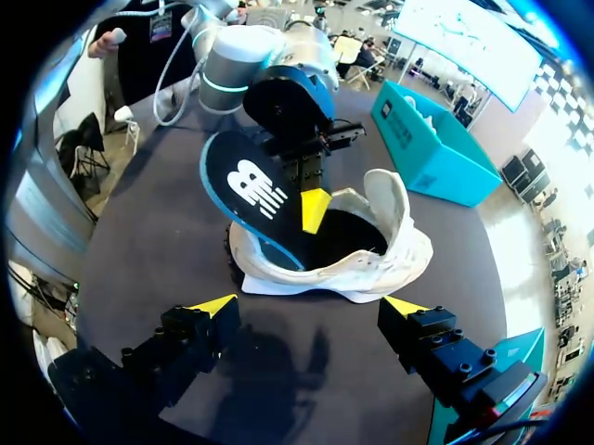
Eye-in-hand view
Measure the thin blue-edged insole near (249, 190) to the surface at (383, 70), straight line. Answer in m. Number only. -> 5.25
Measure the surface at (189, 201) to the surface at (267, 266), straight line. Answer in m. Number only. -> 0.21
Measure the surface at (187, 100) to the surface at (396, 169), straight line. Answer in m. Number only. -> 0.66
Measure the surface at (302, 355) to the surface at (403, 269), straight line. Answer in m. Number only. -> 0.17
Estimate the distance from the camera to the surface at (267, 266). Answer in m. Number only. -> 0.17
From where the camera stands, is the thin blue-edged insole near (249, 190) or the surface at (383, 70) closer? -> thin blue-edged insole near (249, 190)
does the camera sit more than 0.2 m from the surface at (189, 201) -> Yes.
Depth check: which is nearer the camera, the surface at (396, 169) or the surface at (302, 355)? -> surface at (302, 355)
